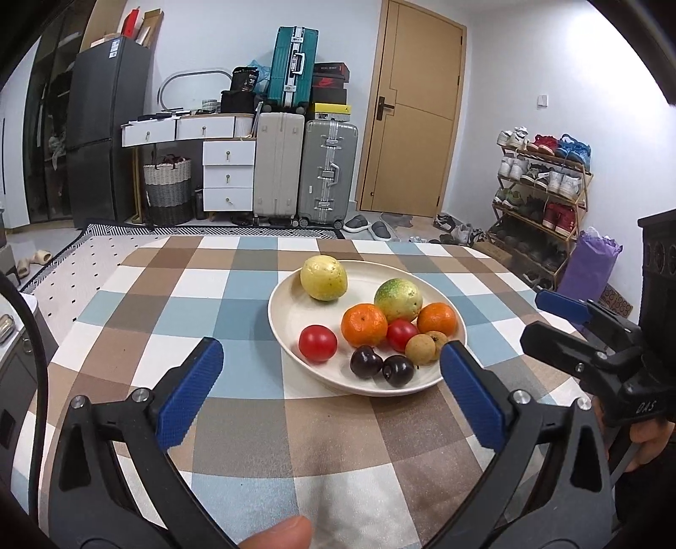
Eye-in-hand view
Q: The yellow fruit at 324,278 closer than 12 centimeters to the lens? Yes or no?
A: no
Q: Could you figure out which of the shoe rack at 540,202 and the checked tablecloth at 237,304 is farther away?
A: The farther one is the shoe rack.
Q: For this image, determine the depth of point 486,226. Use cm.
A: I'd say 185.2 centimeters.
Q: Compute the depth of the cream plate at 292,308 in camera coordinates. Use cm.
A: Approximately 26.7 centimeters.
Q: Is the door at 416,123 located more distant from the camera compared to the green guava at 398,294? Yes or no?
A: yes
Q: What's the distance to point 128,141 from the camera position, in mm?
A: 1185 millimeters or so.
